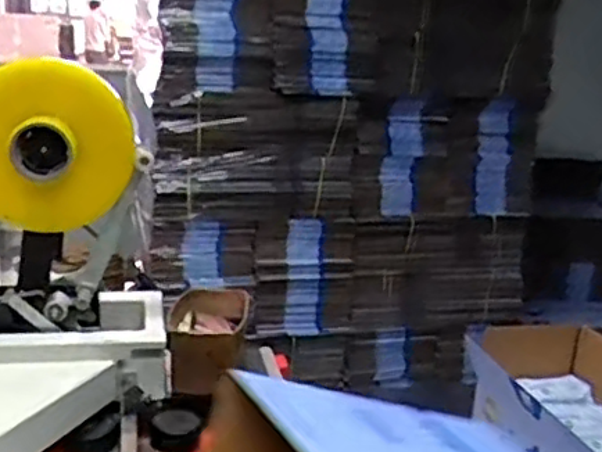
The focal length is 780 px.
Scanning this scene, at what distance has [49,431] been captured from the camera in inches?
47.88

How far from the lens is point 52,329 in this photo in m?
1.295

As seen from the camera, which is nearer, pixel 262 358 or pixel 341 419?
pixel 341 419

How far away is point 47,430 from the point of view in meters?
1.217

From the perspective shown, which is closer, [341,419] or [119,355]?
[341,419]

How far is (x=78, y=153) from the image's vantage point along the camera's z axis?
1323mm

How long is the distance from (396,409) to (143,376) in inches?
27.67

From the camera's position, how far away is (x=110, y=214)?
1409 mm

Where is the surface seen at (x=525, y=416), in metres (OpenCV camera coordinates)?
(0.374, 0.319, 1.318)

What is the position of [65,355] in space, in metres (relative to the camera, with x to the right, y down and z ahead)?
(-0.393, 0.217, 1.293)

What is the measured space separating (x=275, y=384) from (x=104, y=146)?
29.83 inches

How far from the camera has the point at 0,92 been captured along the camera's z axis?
1242 mm

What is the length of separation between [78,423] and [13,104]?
20.81 inches

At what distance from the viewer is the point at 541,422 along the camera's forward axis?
1.242 m

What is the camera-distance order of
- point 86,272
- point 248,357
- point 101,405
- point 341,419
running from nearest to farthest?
point 341,419, point 101,405, point 86,272, point 248,357

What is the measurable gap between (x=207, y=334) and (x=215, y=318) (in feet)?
0.811

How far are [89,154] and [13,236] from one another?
0.894 ft

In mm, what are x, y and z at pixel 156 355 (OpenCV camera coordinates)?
(-251, 225, 1346)

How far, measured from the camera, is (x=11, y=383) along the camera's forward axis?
3.816 ft

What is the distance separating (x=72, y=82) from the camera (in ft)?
4.098

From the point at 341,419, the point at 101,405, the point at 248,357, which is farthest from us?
the point at 248,357

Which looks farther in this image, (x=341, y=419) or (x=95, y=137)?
(x=95, y=137)

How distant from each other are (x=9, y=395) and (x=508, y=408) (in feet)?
2.750
